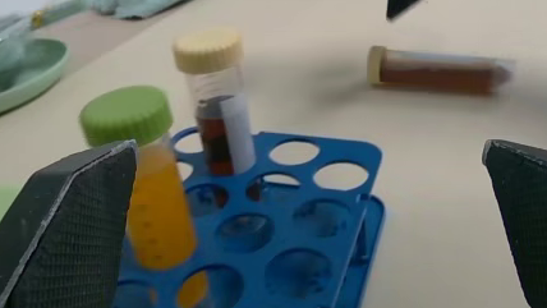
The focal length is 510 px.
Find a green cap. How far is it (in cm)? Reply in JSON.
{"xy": [132, 113], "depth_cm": 18.4}
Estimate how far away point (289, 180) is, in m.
0.277
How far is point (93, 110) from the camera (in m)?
0.187
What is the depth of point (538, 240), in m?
0.080
